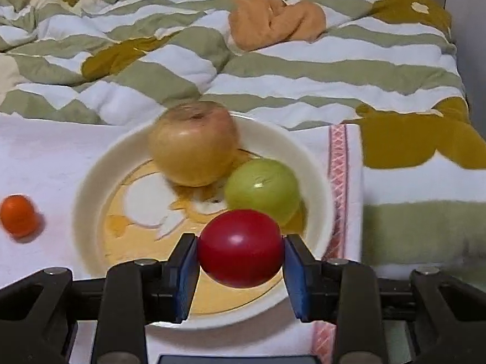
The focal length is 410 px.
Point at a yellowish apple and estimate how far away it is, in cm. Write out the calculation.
Pixel: (194, 149)
Edges: (150, 155), (239, 133)
Apparent size = sqrt((239 - 150)^2 + (155 - 133)^2) = 92 px
Physical size: about 7.2 cm
Depth = focal length * physical size / apparent size = 410 * 7.2 / 92 = 32.1 cm
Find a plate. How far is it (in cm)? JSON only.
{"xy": [92, 193], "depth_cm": 32.7}
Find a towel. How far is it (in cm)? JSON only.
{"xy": [56, 160], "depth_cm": 39.0}
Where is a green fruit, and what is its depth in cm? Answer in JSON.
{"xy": [263, 193], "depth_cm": 28.8}
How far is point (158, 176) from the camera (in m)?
0.361
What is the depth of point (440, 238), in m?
0.441
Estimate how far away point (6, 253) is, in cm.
31.2
